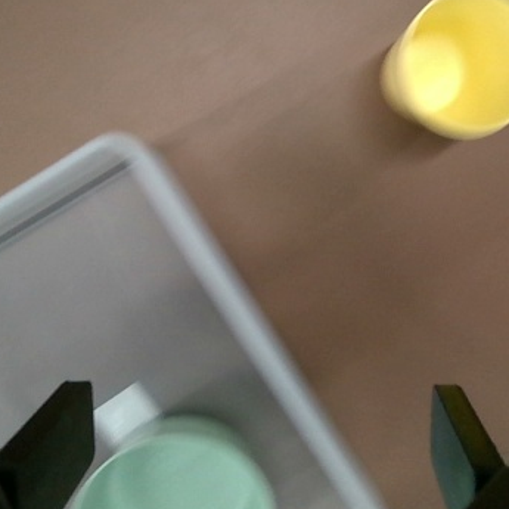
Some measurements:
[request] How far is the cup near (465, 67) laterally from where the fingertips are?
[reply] I'd say 0.116 m right.
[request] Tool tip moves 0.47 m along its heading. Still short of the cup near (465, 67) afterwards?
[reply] No.
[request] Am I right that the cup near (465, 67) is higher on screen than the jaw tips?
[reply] Yes.
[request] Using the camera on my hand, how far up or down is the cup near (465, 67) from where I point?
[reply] Offset is 0.115 m up.
